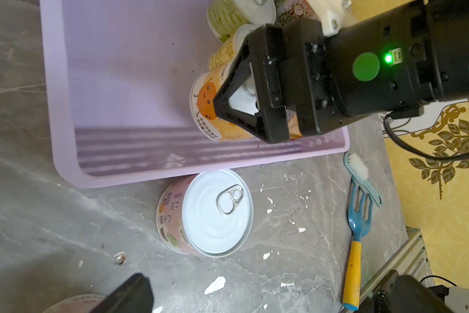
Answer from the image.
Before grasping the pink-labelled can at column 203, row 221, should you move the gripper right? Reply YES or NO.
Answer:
NO.
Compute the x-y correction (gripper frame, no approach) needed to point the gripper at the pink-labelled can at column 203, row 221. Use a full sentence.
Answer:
To center the pink-labelled can at column 203, row 221 on the tool axis, the gripper moves 56 mm to the left and 70 mm down.
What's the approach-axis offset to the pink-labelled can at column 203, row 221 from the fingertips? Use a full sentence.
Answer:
Projected onto the approach axis, the distance from the fingertips to the pink-labelled can at column 203, row 221 comes to 109 mm.
